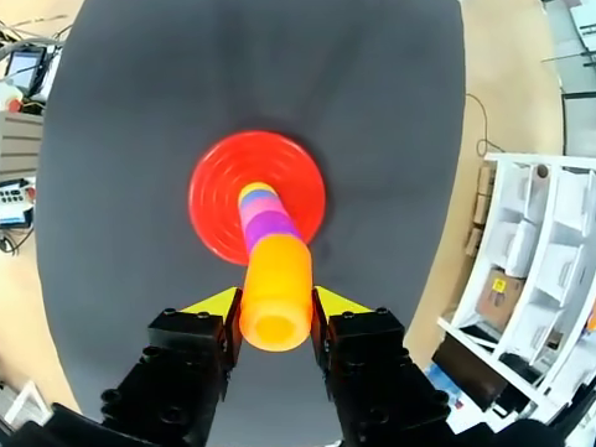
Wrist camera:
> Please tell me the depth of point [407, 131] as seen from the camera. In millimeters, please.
354 mm
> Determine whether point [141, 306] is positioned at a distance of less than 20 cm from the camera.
Nope
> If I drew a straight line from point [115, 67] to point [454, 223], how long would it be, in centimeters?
161.4 cm
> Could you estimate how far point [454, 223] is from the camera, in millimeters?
1343 mm
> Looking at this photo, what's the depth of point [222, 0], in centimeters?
24.8 cm
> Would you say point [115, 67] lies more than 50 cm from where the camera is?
Nope
